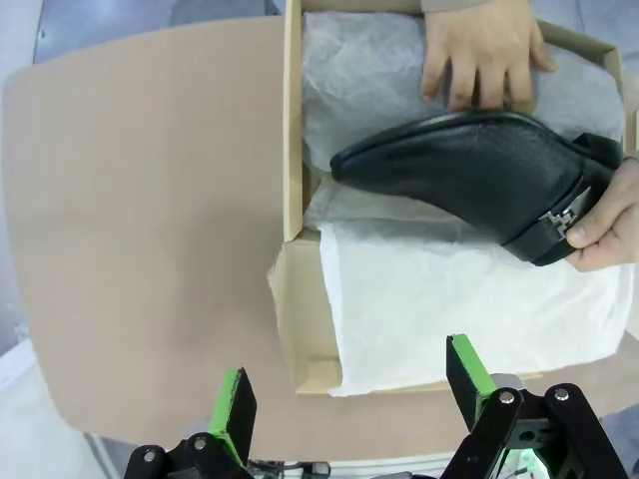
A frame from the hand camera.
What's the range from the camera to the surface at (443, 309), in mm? 305 millimetres
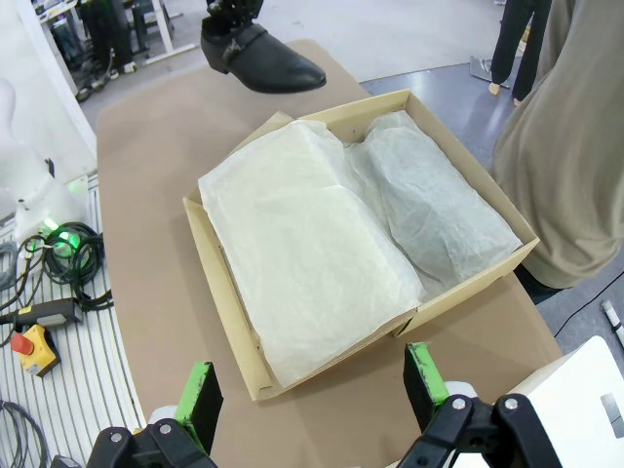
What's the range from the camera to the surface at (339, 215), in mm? 373 millimetres
